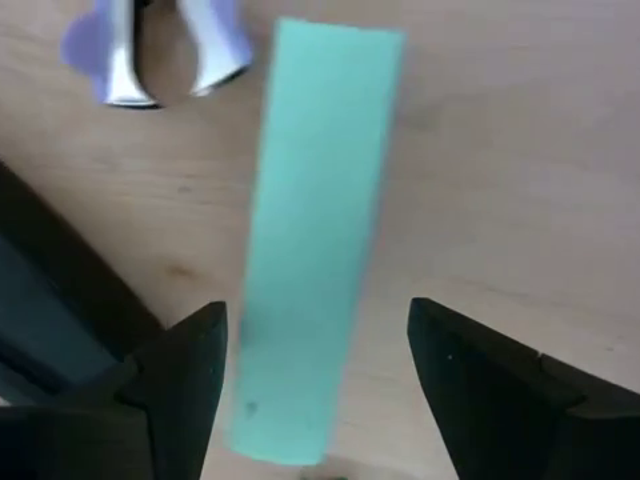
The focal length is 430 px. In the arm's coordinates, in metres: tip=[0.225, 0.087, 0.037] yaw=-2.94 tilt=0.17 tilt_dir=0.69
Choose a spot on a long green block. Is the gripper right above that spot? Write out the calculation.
Long green block: at (316, 240)
Going straight down, the gripper lands at: (316, 315)
Offset right in the image ≈ -0.001 m
Offset up in the image ≈ 0.020 m
Image right, in the arm's axes = (cos(yaw), sin(yaw)) = (cos(-2.94), sin(-2.94)) = (-0.980, -0.200)
Image up, in the arm's axes = (-sin(yaw), cos(yaw)) = (0.200, -0.980)
Move = offset right · image right + offset up · image up = -0.001 · (-0.980, -0.200) + 0.020 · (0.200, -0.980) = (0.005, -0.019) m
New position = tip + move = (0.225, 0.087) + (0.005, -0.019) = (0.230, 0.068) m
Distance to move = √(0.005² + (-0.019)²) = 0.01965 m
Lined up (within 0.02 m)? 0.01965 < 0.02, so yes
